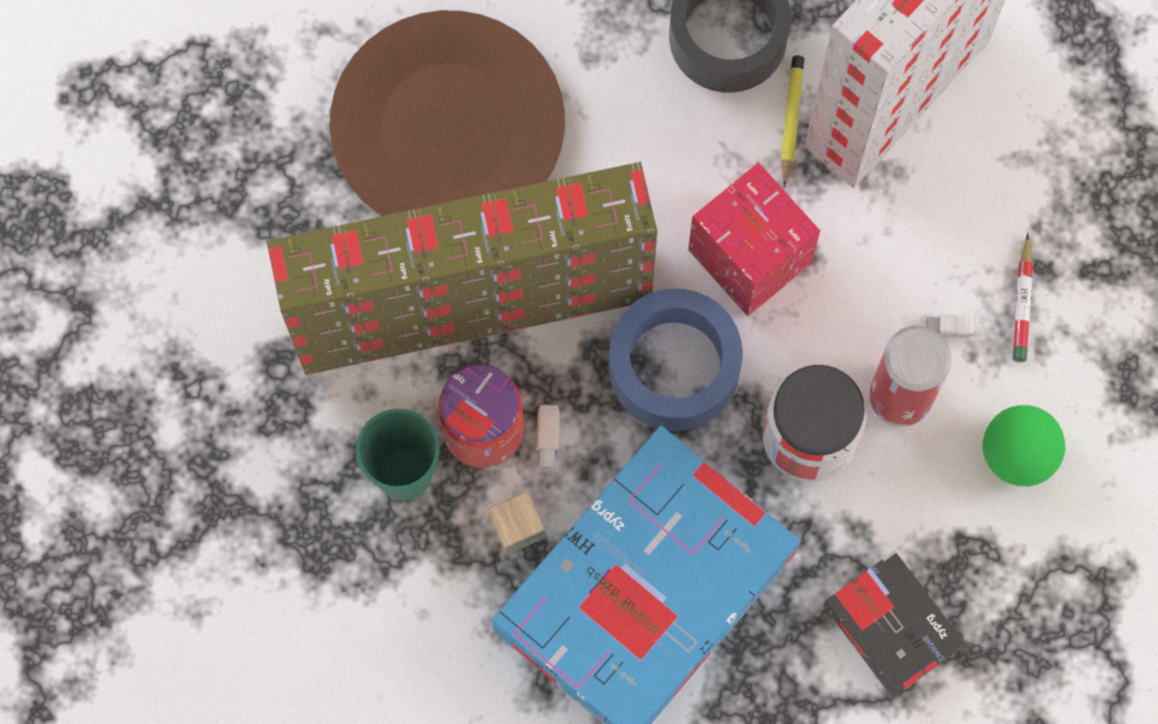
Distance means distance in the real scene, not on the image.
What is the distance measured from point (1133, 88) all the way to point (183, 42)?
810 mm

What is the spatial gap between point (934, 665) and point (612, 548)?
0.899ft

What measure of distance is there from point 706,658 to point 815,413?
0.222 meters

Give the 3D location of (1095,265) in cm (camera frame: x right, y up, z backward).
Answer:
(43.2, 8.1, -246.8)

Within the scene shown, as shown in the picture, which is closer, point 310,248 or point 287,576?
point 310,248

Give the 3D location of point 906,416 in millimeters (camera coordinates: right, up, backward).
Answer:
(266, -44, -2396)

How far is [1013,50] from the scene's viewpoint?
8.251 feet

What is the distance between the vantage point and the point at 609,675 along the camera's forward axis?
2.329 metres

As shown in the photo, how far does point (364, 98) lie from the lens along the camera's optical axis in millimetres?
2494

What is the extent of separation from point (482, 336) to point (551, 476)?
13.1 cm

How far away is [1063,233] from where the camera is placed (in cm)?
247.5

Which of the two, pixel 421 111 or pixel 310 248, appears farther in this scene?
pixel 421 111

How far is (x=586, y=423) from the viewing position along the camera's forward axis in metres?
2.436

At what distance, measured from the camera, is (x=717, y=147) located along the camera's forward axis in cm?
249.4

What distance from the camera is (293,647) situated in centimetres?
239.2

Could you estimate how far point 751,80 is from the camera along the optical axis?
2.487 metres
